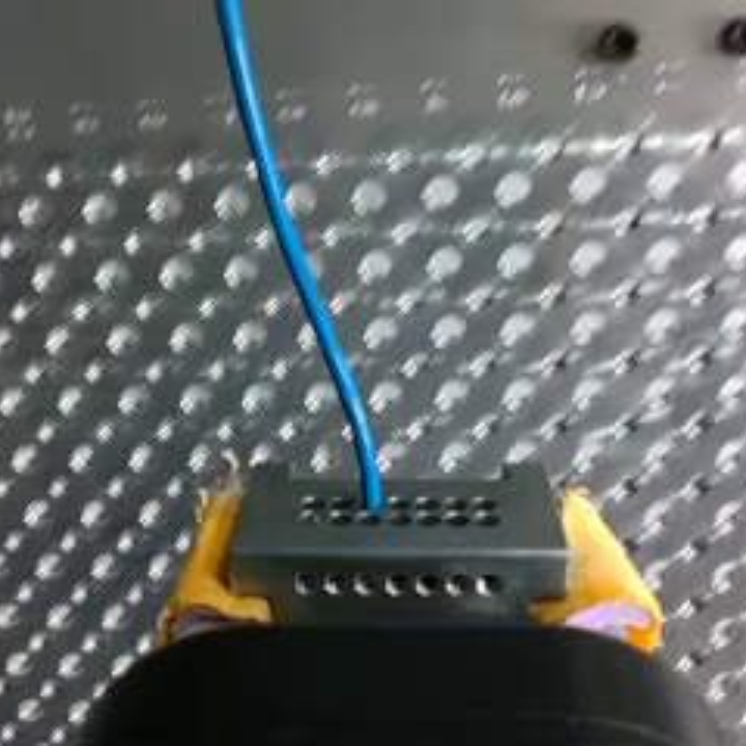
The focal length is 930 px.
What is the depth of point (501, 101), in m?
0.247
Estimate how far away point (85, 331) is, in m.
0.288
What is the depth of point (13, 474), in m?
0.309
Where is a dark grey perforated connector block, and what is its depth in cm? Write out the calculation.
Location: (449, 557)
Edges: (234, 543), (564, 543)
Size in pixels = 564 − 234 = 330 px
True size ≈ 4.0 cm
Distance from the camera = focal length × true size ÷ size in pixels = 930 × 4.0 ÷ 330 = 11.3 cm
